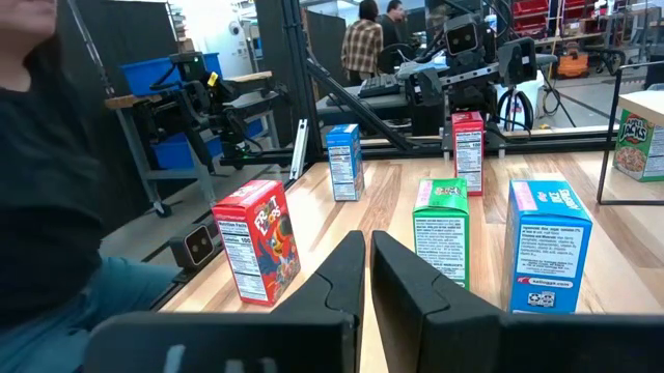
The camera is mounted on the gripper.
Prompt: When the red box near column 252, row 218 is the comparison point, does the blue cereal box near column 344, row 151 sit closer to the camera or farther from it?
Response: farther

Prompt: To place the green box near column 441, row 222 at the red box near column 252, row 218, which direction across the image would it travel, left or right?
Response: left

Prompt: Vertical direction only, in the image: which way is the blue cereal box near column 344, row 151 from the green box near column 441, row 222, up or down?
Response: up

